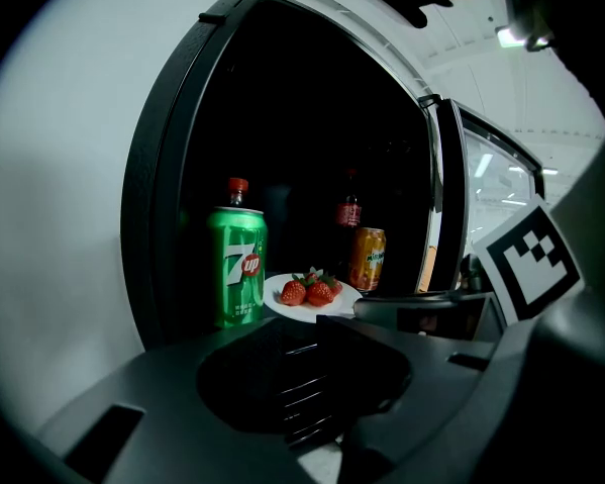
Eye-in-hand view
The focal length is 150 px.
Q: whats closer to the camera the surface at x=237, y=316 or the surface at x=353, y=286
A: the surface at x=237, y=316
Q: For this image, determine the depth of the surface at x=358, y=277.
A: 10.0in
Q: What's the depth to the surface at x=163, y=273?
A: 2.6in
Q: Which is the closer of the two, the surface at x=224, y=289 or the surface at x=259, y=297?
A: the surface at x=224, y=289
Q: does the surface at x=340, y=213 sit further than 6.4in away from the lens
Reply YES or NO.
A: YES
